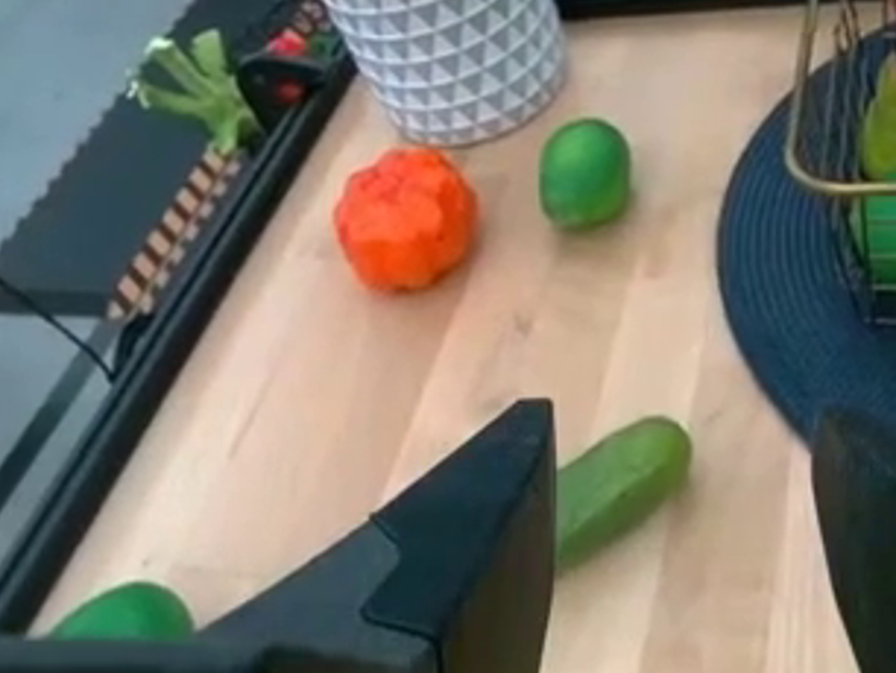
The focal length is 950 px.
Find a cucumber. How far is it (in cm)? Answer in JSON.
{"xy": [628, 472], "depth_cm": 38.7}
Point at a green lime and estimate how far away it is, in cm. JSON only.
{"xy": [590, 150], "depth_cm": 50.3}
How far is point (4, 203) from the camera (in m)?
2.317
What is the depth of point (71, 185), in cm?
222.4
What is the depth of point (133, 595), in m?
0.388
